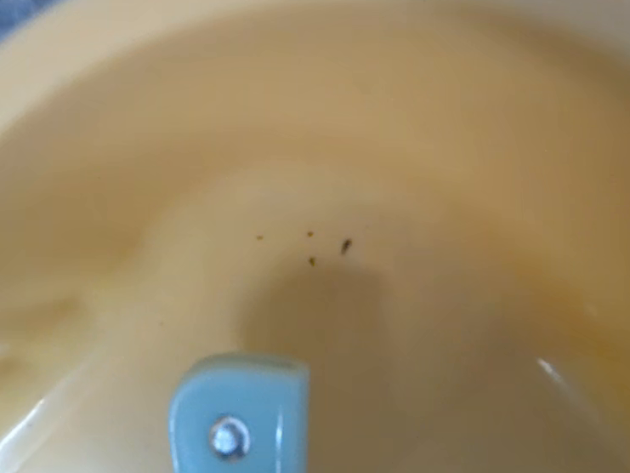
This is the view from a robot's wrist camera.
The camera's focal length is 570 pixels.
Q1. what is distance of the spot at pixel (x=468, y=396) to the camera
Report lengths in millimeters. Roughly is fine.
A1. 110

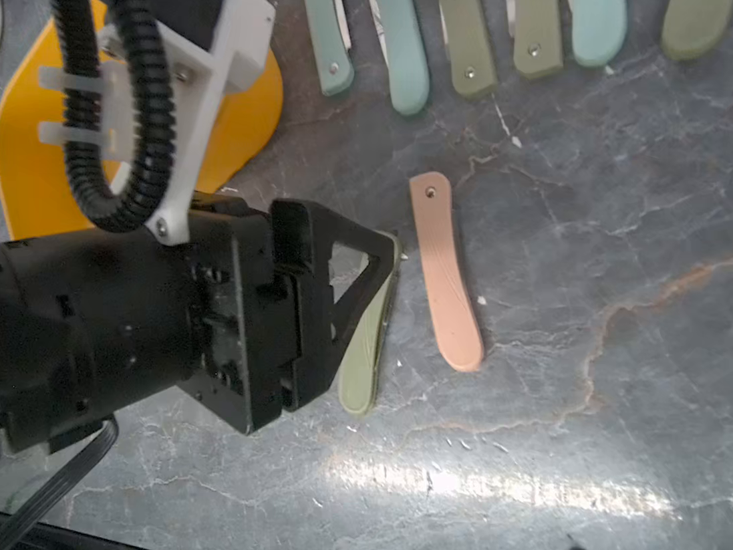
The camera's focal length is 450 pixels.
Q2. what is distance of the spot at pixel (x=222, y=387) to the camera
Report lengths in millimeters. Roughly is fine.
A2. 146

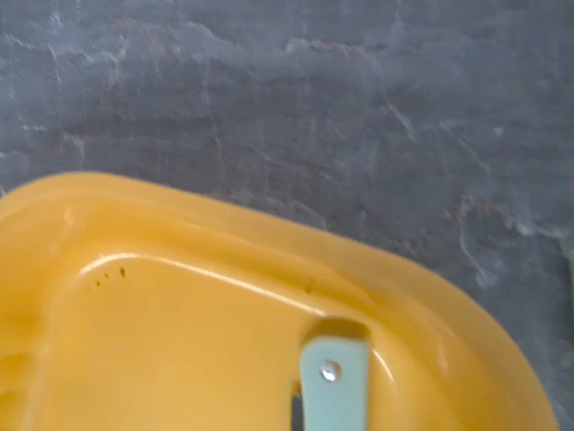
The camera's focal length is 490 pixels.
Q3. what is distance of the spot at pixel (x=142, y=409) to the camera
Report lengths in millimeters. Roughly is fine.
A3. 185

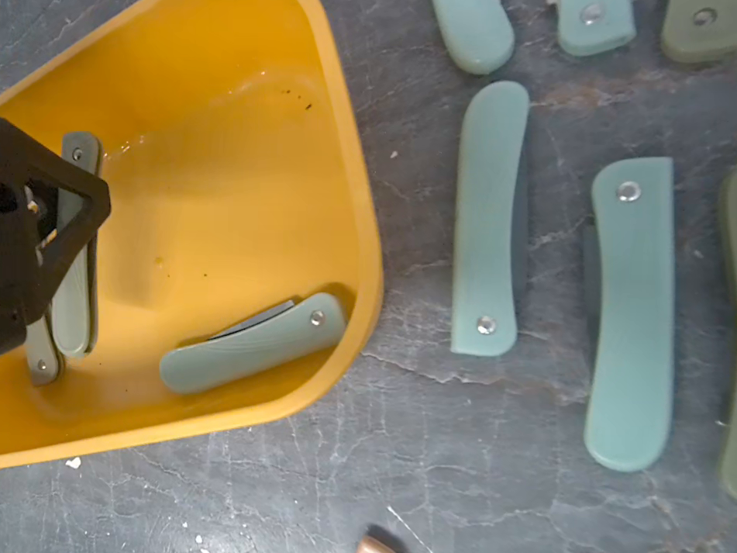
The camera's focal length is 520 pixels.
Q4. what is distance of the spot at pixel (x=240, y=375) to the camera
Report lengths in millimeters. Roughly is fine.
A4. 252

